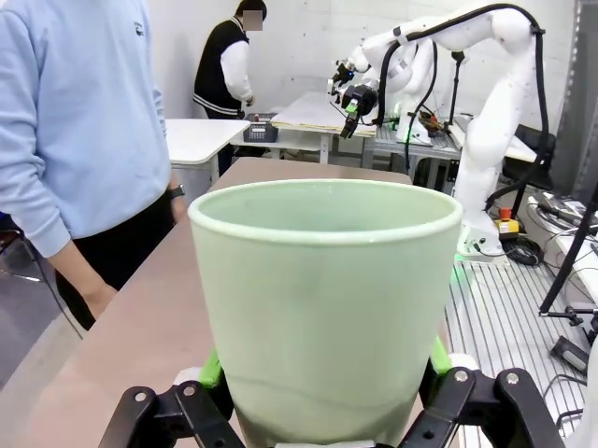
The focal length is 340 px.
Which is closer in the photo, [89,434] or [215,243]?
[215,243]

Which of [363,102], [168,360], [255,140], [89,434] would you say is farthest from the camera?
[255,140]

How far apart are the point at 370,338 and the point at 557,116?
3.71 metres

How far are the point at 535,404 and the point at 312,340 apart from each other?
0.249 feet

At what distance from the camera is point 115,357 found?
45.2 centimetres

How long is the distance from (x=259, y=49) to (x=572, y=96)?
3.10 meters

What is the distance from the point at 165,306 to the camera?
556 millimetres

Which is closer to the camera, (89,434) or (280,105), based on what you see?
(89,434)

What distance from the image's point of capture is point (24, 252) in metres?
1.86

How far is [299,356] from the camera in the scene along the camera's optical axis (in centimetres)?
8.2

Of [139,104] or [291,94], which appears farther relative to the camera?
[291,94]

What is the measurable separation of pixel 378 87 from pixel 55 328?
1901 mm

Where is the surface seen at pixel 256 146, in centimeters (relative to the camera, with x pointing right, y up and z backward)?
(-24.9, 48.1, -191.3)

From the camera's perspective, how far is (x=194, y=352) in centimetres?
47.9

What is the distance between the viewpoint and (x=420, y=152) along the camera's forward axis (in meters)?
1.79

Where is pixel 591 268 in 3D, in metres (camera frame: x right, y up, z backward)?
(0.851, -0.114, -0.716)

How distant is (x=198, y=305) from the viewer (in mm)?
565

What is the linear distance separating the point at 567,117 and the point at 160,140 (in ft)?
11.72

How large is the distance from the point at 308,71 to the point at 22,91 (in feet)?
9.29

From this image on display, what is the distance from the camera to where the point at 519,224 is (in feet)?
3.16

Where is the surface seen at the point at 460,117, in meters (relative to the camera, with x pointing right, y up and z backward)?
(1.188, 0.829, -2.223)

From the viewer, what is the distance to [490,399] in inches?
3.57

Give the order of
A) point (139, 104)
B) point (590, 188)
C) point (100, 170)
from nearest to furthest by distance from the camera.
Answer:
point (100, 170) → point (139, 104) → point (590, 188)
